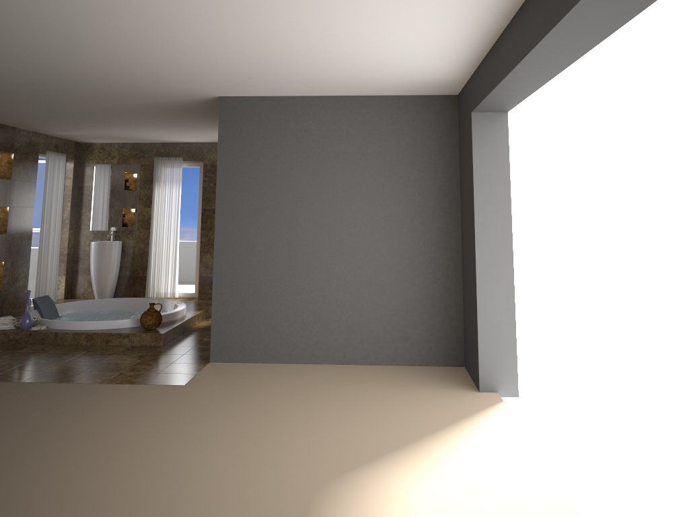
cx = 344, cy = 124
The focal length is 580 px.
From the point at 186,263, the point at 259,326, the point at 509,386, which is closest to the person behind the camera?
the point at 509,386

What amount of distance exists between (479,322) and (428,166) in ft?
4.98

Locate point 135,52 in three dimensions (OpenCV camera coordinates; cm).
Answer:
(-149, -52, 416)

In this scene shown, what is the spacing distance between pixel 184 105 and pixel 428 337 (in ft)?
11.2

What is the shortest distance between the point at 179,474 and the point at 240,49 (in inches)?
102

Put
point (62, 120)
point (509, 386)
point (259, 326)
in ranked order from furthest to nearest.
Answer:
1. point (62, 120)
2. point (259, 326)
3. point (509, 386)

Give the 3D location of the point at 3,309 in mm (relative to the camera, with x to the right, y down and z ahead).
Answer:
(-4469, 2420, 7626)

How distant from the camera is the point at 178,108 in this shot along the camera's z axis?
21.0 feet

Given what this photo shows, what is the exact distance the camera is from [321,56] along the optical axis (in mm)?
4265

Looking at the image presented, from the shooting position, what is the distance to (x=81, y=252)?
9.40 m

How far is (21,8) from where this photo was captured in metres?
3.27

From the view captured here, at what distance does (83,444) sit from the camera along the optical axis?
3465 mm

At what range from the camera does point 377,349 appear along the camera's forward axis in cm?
530

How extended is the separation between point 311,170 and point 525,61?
9.26 ft

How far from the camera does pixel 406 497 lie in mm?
2836

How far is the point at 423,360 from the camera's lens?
527 centimetres

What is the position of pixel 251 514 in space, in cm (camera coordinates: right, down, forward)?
(-43, 179, 267)

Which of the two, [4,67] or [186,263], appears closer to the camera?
[4,67]

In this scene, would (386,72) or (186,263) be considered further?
(186,263)

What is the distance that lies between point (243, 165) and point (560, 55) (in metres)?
3.40

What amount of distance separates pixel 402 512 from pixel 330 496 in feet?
1.22

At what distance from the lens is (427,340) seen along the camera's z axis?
5295mm

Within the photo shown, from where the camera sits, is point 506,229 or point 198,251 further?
point 198,251
